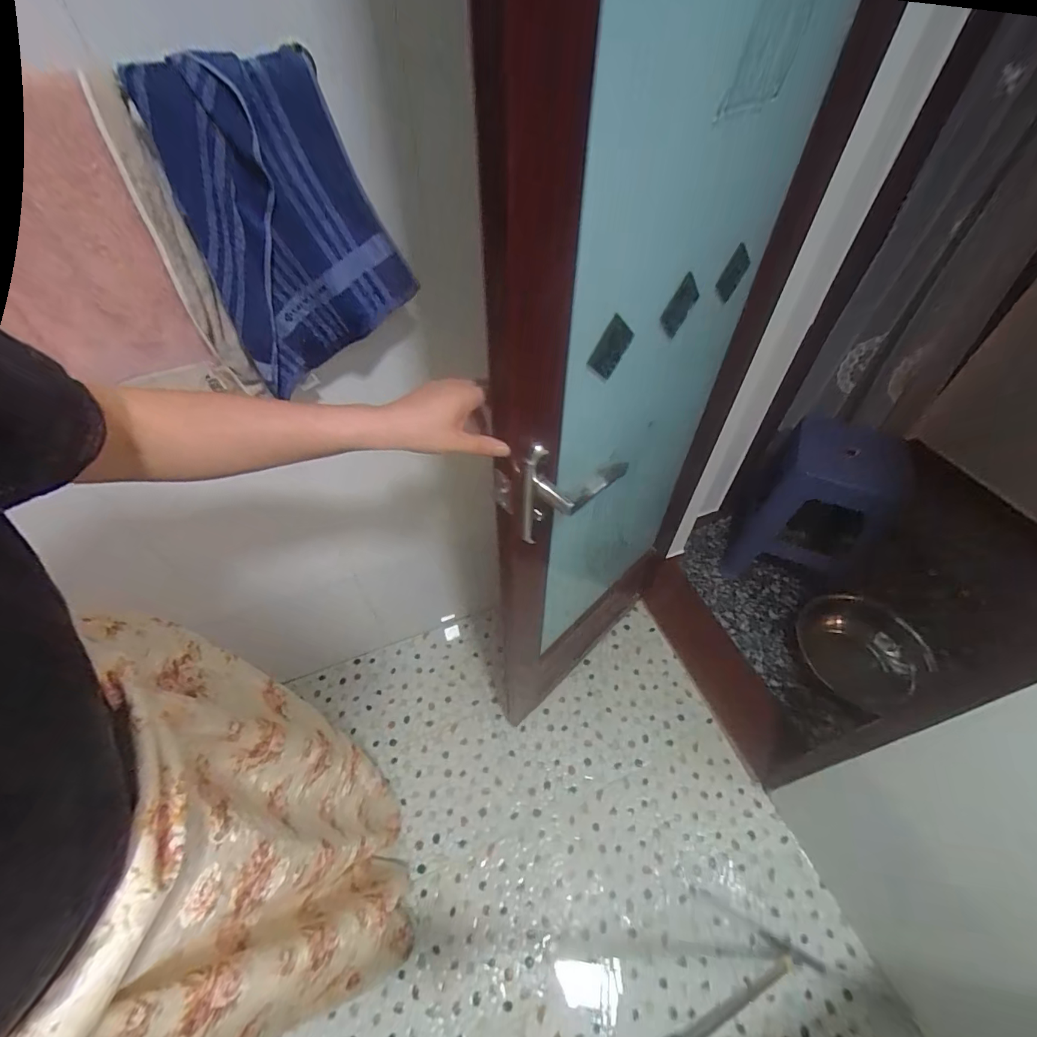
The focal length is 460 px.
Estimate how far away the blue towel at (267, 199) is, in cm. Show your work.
Endpoints: (138, 61), (294, 393)
Physical size: about 43.0 cm
Size in the image = sqrt((294 - 138)^2 + (393 - 61)^2) = 367 px
Distance = focal length * physical size / size in the image = 460 * 43.0 / 367 = 53.9 cm
